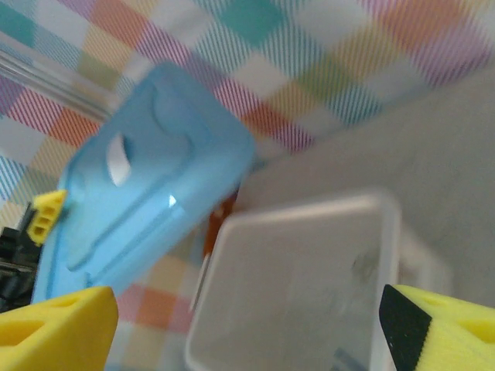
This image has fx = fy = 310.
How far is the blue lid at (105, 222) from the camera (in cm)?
28.1
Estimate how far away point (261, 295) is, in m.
0.539
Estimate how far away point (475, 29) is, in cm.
42.4
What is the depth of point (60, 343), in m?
0.067
